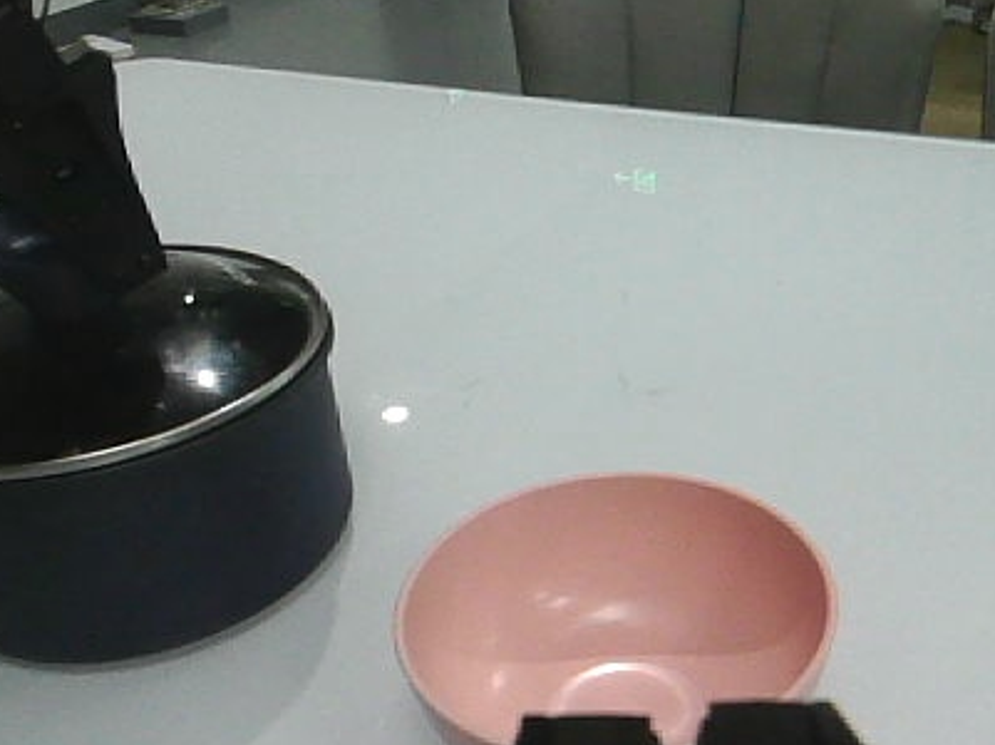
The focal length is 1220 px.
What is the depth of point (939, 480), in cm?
52.8
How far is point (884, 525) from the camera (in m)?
0.503
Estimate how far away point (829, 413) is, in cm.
57.7
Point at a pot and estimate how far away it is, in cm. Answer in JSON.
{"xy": [102, 497], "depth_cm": 39.4}
